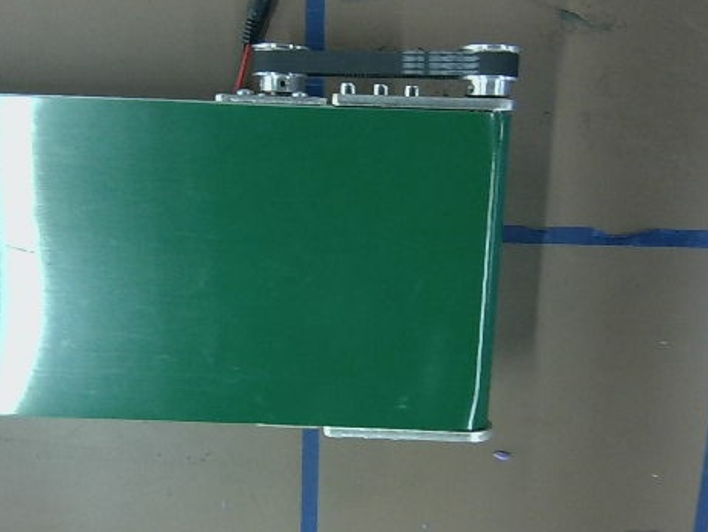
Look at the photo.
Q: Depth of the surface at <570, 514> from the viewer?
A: 42.4 cm.
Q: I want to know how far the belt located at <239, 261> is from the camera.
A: 32.7 cm.
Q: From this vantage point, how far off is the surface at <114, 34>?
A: 37.5 cm.
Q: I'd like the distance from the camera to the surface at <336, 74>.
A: 33.5 cm.
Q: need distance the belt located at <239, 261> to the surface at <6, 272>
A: 11.0 cm.
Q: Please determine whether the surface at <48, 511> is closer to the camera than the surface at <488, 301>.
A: No.
